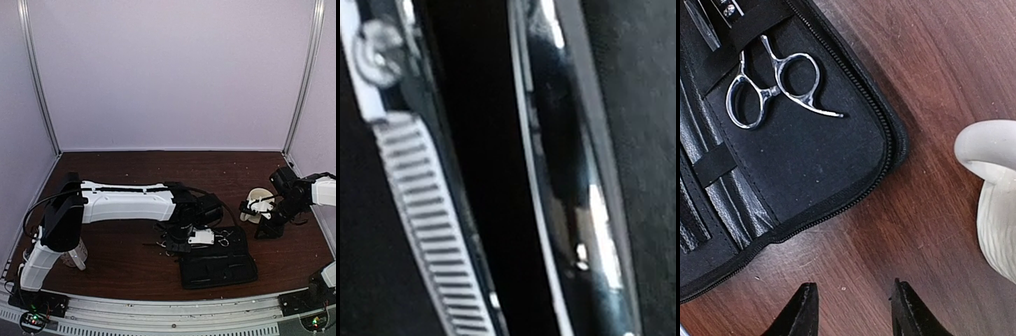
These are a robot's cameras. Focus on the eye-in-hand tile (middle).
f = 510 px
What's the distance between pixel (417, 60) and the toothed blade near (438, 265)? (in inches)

1.2

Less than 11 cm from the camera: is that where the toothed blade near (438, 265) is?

yes

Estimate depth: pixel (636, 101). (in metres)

0.066

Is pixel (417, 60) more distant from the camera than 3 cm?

yes

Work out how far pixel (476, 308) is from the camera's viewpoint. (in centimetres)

7.4

